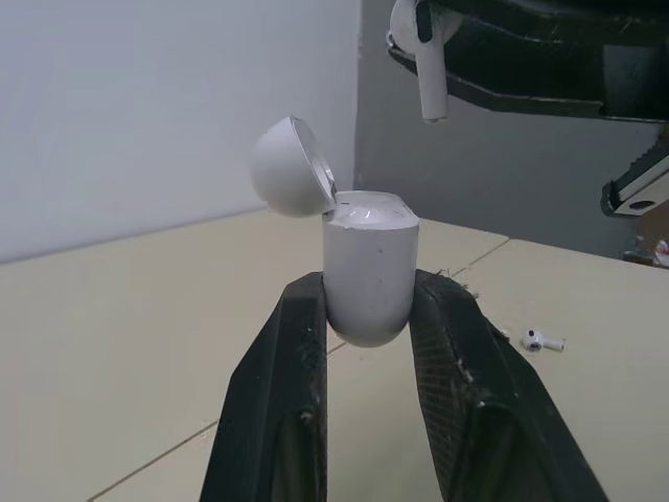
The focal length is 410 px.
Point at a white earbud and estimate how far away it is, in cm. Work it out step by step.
Location: (535, 340)
Edges: (524, 337), (559, 351)
Size in the image = √((559 - 524)² + (351 - 337)²) = 38 px
Real size ≈ 3.0 cm
Depth = focal length · real size / size in the image = 410 · 3.0 / 38 = 32.4 cm
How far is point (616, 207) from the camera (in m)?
0.106
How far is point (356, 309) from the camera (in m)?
0.084
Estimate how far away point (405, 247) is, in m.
0.082
